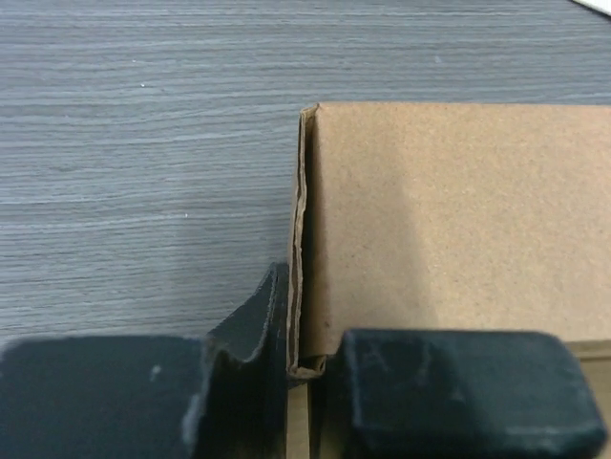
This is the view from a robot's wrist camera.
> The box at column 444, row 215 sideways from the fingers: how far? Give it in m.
right by 0.030 meters
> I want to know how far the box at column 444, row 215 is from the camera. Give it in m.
approx. 0.073 meters
